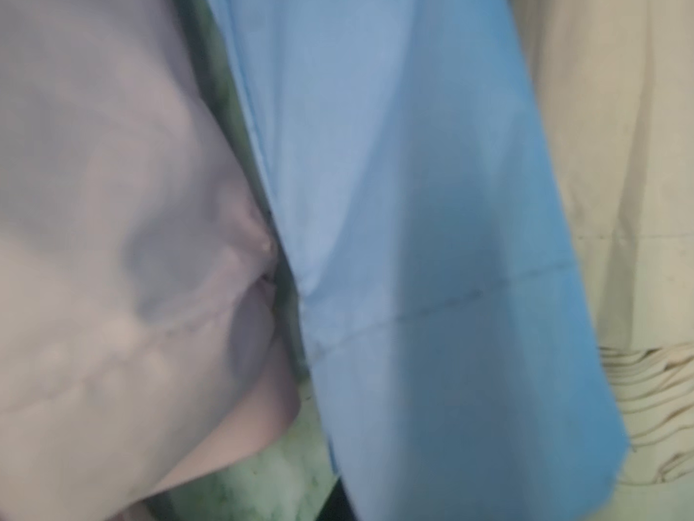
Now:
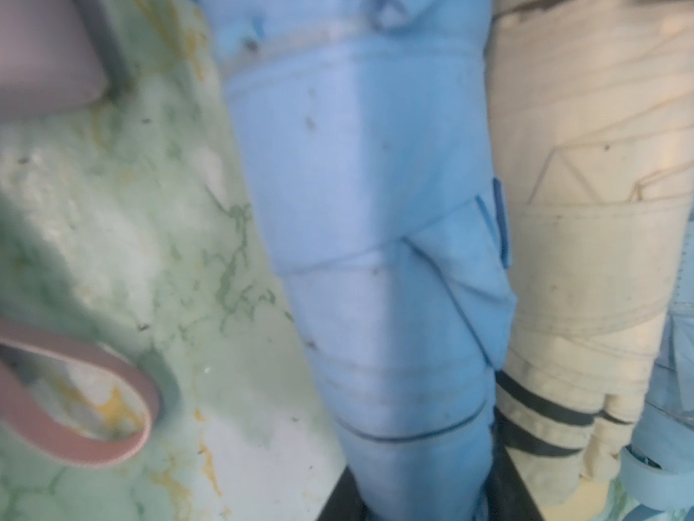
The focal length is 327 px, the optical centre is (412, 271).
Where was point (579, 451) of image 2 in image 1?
out of view
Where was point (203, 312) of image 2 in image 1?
hidden
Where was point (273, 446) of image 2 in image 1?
out of view
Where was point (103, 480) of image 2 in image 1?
out of view
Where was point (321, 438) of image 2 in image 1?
out of view
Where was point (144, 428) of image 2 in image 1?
out of view
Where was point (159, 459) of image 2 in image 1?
out of view
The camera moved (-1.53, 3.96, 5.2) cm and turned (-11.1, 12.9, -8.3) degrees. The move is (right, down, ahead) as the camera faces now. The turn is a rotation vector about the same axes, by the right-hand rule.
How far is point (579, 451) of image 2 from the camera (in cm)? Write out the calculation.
Same point in image 1: out of view, so can't triangulate
Estimated depth ≈ 9.8 cm
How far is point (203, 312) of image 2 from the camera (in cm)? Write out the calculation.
Same point in image 1: hidden, so can't triangulate
Estimated depth ≈ 8.6 cm
